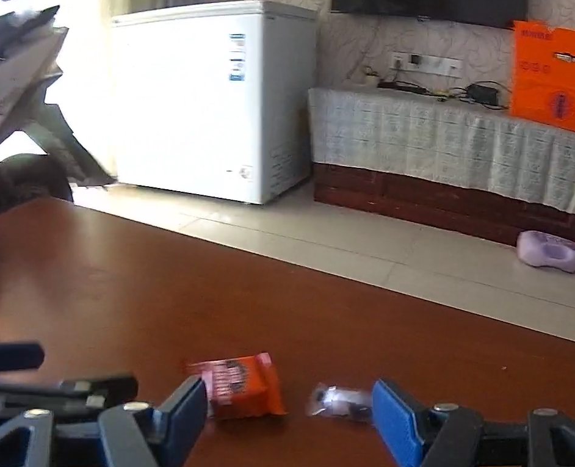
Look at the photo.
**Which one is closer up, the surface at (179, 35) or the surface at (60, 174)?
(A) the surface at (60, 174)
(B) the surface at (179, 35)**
(A)

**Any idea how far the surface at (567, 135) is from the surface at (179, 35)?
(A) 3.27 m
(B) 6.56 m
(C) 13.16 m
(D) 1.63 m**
(D)

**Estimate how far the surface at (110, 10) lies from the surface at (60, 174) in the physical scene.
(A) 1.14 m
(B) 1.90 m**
(A)

